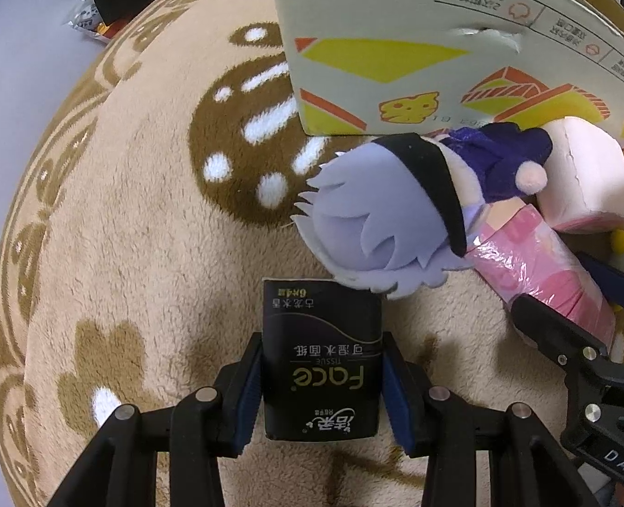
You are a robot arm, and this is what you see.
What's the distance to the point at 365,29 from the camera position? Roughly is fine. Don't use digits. Seven centimetres.
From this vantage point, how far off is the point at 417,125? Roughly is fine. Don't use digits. Thirteen centimetres.
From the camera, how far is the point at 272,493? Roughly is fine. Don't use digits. Eleven centimetres.
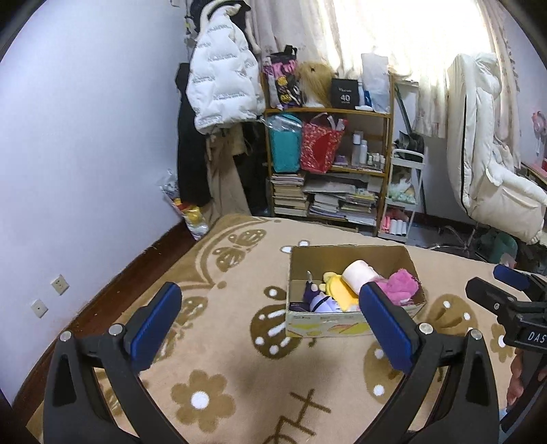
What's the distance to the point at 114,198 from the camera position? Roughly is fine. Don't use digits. Ninety-one centimetres.
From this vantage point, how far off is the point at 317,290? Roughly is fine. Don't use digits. Thirty-six centimetres.
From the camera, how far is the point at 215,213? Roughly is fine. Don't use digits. One hundred thirty-one centimetres.
